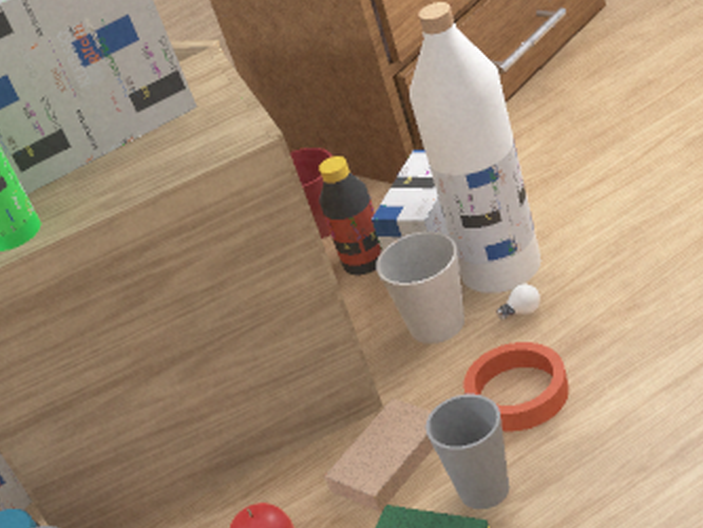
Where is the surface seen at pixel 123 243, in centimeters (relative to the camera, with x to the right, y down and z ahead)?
(-19.3, -1.6, 108.3)

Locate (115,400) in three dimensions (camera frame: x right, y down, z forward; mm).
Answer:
(-216, 124, 1158)

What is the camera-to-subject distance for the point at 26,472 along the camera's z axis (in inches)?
45.78

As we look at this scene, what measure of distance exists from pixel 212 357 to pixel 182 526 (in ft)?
0.59

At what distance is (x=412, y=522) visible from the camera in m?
1.11

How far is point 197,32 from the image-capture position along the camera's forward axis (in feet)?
6.82

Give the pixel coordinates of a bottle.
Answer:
[471,157]

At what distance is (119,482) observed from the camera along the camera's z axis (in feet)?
3.96

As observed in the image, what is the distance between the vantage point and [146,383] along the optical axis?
1162 mm

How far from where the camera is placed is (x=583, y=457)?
3.794 ft

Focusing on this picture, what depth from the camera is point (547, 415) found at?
3.938 feet

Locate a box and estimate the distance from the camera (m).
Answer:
(47, 60), 1.088 m

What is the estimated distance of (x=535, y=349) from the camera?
124.9 cm
